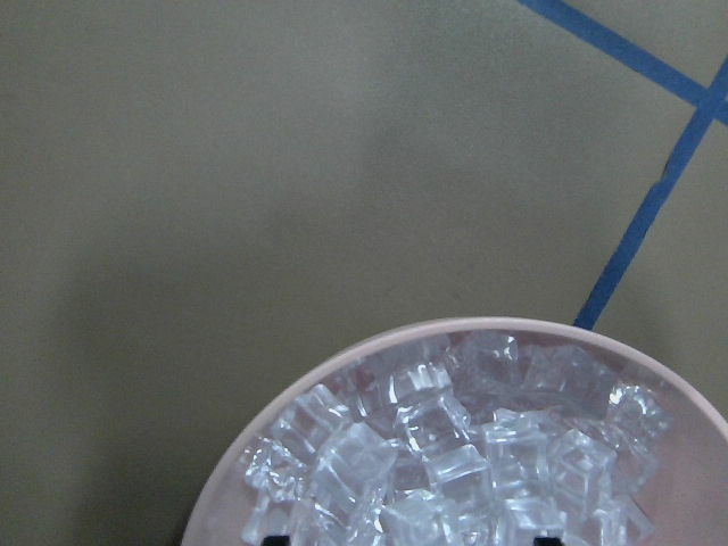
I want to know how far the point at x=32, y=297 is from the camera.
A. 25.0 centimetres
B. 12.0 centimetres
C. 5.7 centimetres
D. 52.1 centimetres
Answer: A
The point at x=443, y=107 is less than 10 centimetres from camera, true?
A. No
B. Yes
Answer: A
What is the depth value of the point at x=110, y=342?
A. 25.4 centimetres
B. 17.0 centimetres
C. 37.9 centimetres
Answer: A
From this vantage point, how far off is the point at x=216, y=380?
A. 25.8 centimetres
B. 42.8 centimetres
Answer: A
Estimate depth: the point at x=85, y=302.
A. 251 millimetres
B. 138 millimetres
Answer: A
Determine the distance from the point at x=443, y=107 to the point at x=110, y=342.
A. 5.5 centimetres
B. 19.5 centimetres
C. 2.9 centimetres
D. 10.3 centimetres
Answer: B
